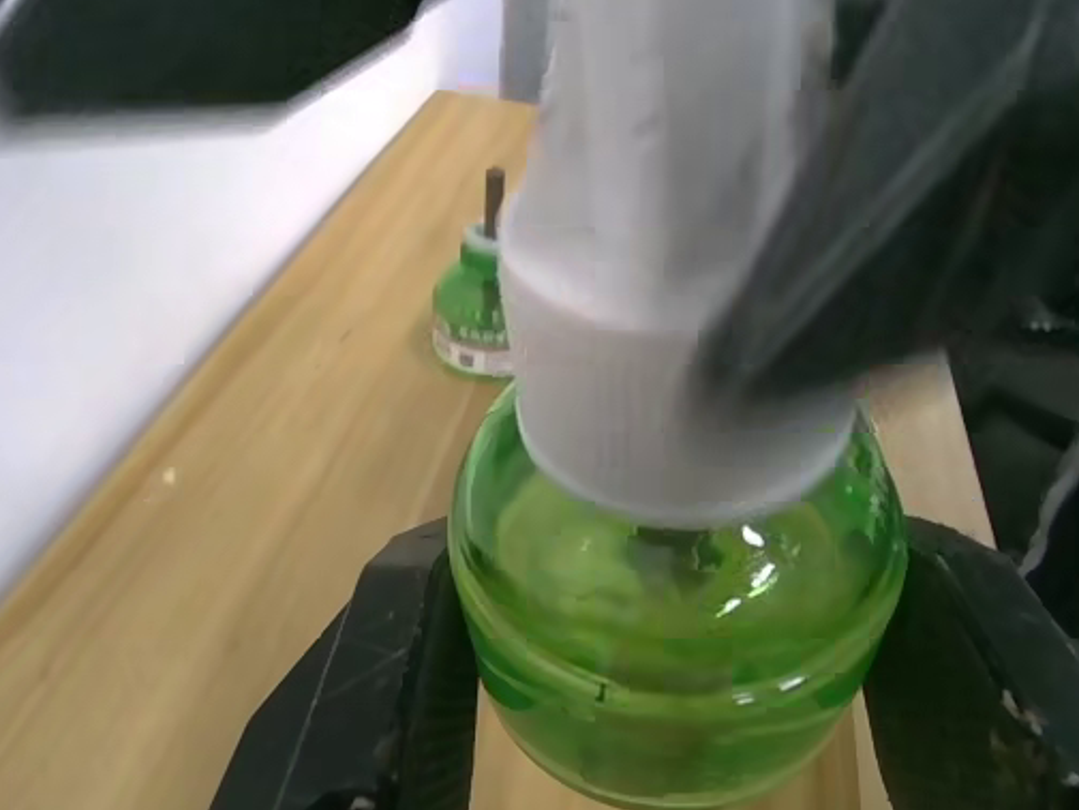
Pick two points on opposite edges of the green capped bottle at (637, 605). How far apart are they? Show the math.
True span ≈ 3.8 cm
Opposite edges: (457, 587), (885, 631)
Span in pixels = √((885 − 457)² + (631 − 587)²) = 430 px
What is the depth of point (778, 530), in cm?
6.8
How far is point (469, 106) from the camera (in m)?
0.49
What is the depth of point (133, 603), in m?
0.22
